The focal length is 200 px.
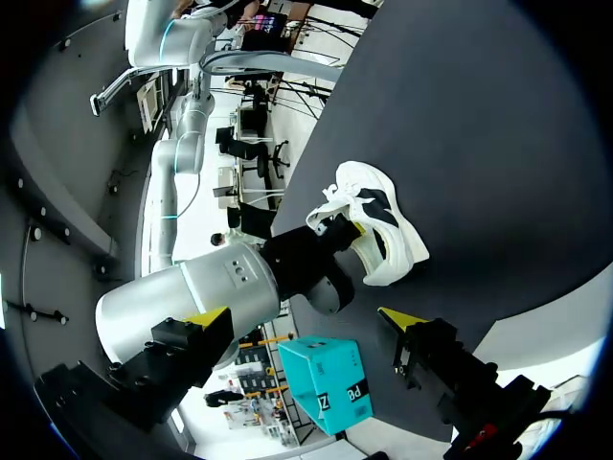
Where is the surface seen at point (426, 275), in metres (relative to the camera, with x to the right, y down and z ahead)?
(0.217, 0.072, 0.308)

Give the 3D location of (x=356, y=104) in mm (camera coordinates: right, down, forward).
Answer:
(131, -327, 421)

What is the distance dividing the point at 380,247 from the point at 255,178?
13.300ft

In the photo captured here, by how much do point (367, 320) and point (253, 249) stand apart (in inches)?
15.91

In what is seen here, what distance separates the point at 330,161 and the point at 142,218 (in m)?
3.430

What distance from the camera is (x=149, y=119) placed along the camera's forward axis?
2396 mm

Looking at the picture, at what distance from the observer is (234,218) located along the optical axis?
7.365ft

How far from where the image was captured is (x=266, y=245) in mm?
230

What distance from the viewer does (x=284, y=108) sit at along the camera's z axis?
3.128m

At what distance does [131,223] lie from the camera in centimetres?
249.3

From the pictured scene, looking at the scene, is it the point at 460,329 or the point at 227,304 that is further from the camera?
the point at 460,329

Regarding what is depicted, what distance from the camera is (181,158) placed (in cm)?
51.9

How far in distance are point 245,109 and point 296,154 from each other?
2650 mm

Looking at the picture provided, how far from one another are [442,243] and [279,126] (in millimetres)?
3895

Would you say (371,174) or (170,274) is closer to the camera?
(170,274)

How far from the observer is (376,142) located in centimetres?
38.8

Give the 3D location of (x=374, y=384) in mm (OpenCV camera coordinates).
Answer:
(198, 427, 436)

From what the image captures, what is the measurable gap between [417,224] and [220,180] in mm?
4058

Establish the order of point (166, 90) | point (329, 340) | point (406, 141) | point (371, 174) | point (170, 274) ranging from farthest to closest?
1. point (166, 90)
2. point (329, 340)
3. point (371, 174)
4. point (406, 141)
5. point (170, 274)

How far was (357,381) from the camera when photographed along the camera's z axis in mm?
459

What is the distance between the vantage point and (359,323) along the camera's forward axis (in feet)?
1.651

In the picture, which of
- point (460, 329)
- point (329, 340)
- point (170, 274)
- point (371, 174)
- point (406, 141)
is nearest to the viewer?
point (170, 274)
